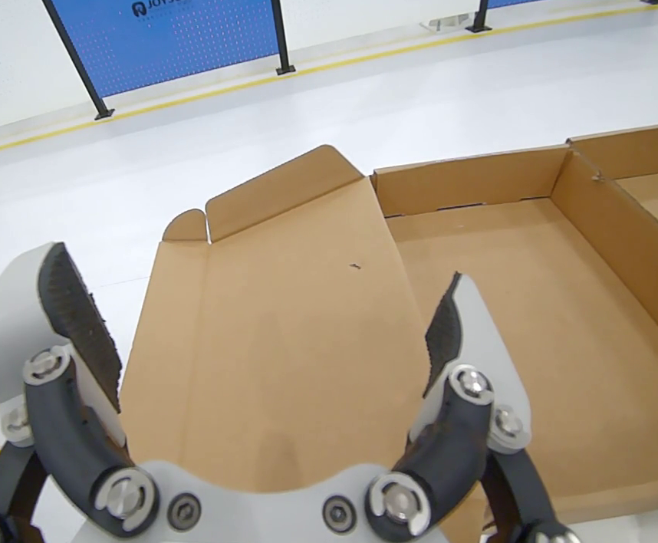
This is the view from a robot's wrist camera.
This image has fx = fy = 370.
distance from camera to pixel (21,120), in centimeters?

242.9 centimeters or so.

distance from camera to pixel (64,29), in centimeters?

210.3 centimeters or so.

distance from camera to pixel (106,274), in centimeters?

139.1 centimeters or so.

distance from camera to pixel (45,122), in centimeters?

248.1 centimeters or so.

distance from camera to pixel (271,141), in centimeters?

195.5 centimeters or so.

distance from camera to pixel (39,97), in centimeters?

236.6 centimeters or so.

